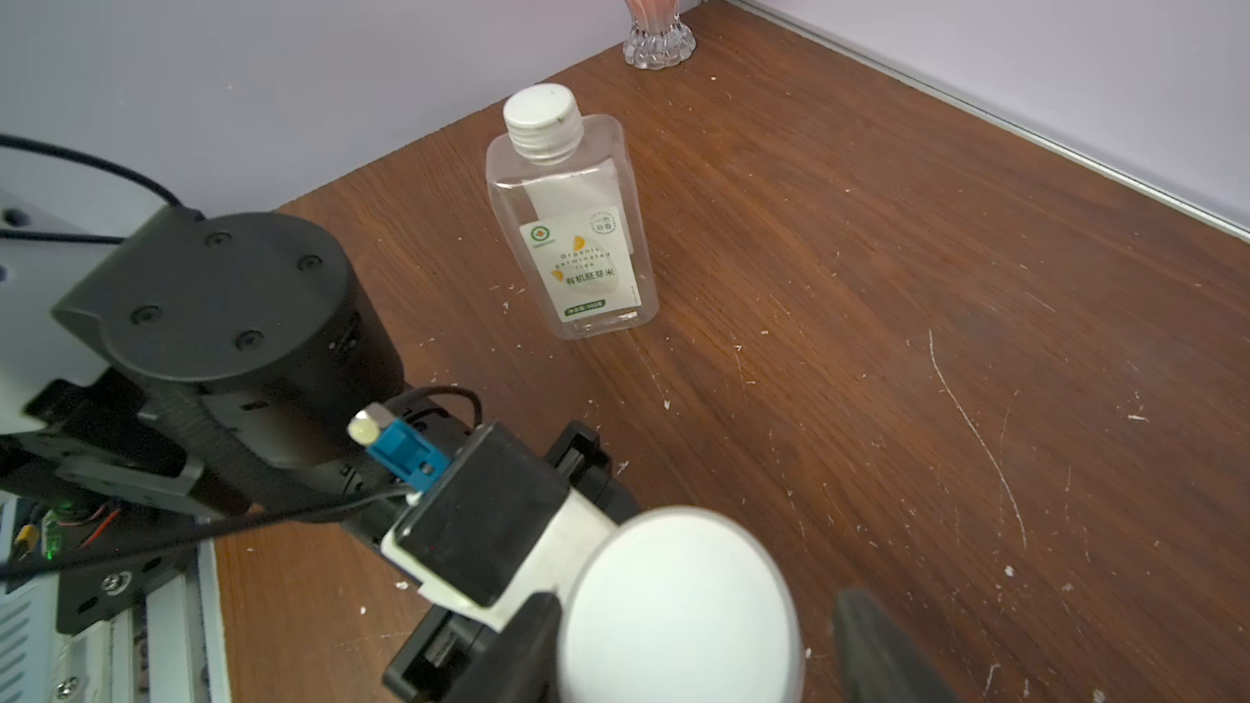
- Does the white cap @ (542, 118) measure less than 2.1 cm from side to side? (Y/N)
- N.
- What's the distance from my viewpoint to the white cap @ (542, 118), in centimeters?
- About 25.7 cm.
